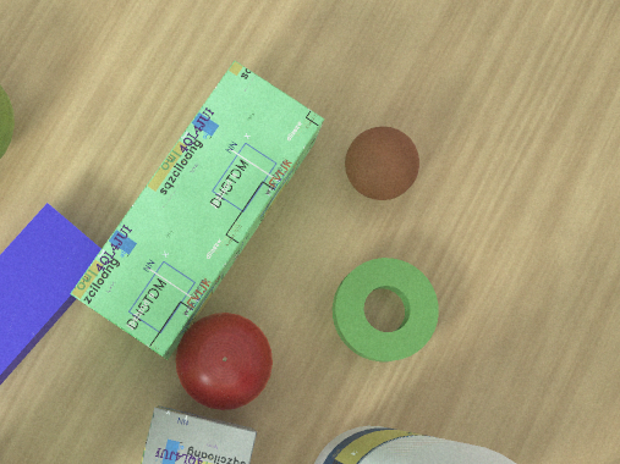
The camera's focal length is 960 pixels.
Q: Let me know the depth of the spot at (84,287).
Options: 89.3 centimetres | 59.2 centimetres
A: 59.2 centimetres
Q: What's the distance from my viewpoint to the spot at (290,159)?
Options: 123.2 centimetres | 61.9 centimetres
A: 61.9 centimetres
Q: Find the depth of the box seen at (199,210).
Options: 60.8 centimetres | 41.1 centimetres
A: 60.8 centimetres
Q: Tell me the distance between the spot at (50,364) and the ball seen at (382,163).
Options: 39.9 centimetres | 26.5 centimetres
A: 26.5 centimetres
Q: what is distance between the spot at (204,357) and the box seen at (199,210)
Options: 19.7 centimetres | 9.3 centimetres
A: 9.3 centimetres
